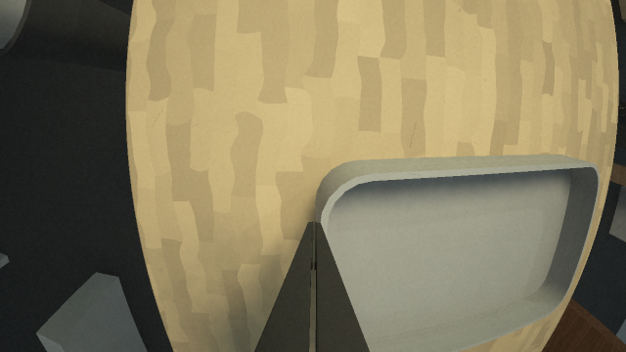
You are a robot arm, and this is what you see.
distance from camera to point (x=180, y=290)? Answer in a sentence.
=> From where the picture was taken, point (x=180, y=290) is about 7.9 in away.
Quick one: depth of the tray near (x=456, y=243)? Answer in a sentence.
=> The distance from the camera to the tray near (x=456, y=243) is 7.9 in.
Tell me the distance from the viewpoint to point (x=147, y=169). Answer in a sentence.
=> The distance from the camera to point (x=147, y=169) is 6.9 in.
distance from point (x=203, y=149) to the tray near (x=456, y=243)? Answer in a sentence.
=> The actual distance between point (x=203, y=149) and the tray near (x=456, y=243) is close to 8.1 in.
How distant is point (x=180, y=290) from point (x=215, y=245)? Answer in a sentence.
=> distance from point (x=215, y=245) to point (x=180, y=290) is roughly 2.4 in
Next, the distance between point (x=158, y=271) and point (x=147, y=169). Answer in a sentence.
=> distance from point (x=158, y=271) to point (x=147, y=169) is roughly 3.4 in
i need the depth for point (x=501, y=50)
Answer in a sentence.
=> The range from the camera to point (x=501, y=50) is 6.6 in.
Can you estimate how far point (x=484, y=217) is from point (x=501, y=50)? Answer in a sentence.
=> A straight line from point (x=501, y=50) to point (x=484, y=217) would be 5.4 in long.
